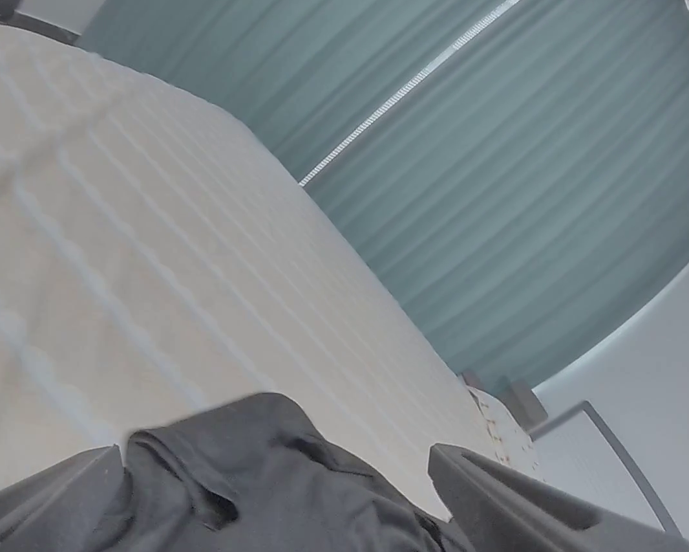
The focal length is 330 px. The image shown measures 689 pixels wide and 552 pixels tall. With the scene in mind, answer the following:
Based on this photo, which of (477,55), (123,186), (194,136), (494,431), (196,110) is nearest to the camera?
(123,186)

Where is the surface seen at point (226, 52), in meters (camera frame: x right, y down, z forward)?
(-0.530, -1.110, 1.401)

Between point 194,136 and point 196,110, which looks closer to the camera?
point 194,136

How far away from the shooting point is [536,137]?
144.1cm

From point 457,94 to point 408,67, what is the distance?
246 mm

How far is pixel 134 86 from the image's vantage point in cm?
50.7

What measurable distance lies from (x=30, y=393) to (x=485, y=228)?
169.8cm

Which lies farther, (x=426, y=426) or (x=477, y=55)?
(x=477, y=55)

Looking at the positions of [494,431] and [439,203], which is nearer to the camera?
[494,431]

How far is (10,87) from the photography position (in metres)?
0.208

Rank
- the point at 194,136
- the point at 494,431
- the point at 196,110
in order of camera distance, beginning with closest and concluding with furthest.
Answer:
the point at 194,136 → the point at 196,110 → the point at 494,431

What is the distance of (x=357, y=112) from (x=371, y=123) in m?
0.079

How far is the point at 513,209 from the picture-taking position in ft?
5.048

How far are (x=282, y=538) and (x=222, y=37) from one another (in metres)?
1.889

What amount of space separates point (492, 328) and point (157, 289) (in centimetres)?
175.0

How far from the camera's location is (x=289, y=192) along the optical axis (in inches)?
39.46

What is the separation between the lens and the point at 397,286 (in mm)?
1672

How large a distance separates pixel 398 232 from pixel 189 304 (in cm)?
139.8

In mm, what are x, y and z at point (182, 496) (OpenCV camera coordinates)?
(-86, 125, 150)

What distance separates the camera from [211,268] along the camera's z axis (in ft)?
1.151

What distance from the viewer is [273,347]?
1.162ft

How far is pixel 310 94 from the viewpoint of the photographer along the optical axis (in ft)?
4.744

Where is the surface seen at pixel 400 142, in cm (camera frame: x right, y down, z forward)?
(26.6, -60.3, 148.9)
